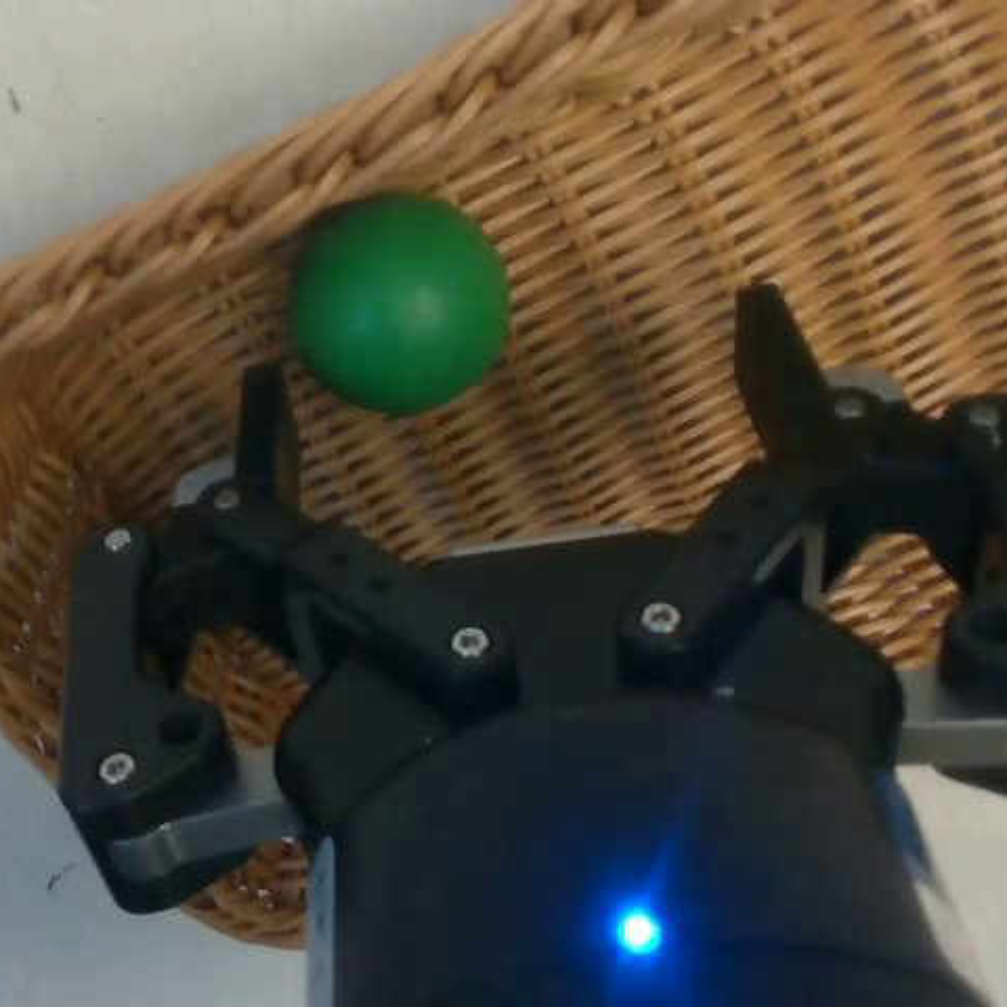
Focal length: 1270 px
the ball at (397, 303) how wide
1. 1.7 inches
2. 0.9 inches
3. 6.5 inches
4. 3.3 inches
1. 1.7 inches
